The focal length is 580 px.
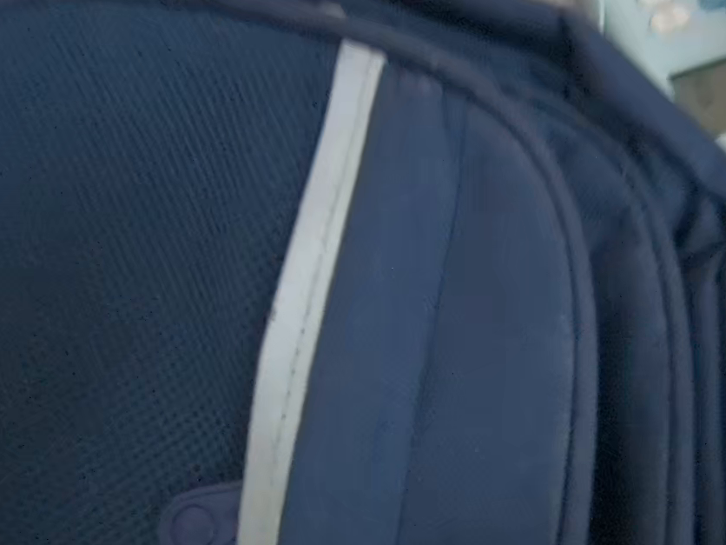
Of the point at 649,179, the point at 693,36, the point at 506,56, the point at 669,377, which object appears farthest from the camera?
the point at 693,36

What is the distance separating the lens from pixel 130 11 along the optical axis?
148 millimetres

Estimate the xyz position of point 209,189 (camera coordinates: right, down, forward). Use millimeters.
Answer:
(-28, -14, 130)

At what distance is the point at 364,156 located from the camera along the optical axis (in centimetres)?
12.3

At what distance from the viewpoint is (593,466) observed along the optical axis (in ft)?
0.30

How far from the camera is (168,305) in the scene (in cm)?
12.5

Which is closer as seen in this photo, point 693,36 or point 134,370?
point 134,370

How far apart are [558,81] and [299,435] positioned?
0.302 feet

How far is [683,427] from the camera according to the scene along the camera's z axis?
91mm

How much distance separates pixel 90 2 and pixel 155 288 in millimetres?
62

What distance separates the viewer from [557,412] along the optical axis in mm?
94

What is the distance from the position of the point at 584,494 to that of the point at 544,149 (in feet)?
0.20

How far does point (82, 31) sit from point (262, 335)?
75 millimetres

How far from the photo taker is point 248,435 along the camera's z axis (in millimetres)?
109

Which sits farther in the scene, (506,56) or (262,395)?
(506,56)

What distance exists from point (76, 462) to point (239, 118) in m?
0.07

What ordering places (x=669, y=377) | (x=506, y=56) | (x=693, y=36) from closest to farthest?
(x=669, y=377)
(x=506, y=56)
(x=693, y=36)

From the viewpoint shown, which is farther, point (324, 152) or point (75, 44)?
point (75, 44)

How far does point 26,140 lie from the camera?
0.14 meters

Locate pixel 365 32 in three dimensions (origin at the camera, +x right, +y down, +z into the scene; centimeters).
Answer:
(0.2, -4.3, 13.0)

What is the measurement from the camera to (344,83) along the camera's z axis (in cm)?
12.9

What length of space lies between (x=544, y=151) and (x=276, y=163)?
53 millimetres

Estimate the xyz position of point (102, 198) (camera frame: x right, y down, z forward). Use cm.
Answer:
(-4.9, -1.2, 13.6)
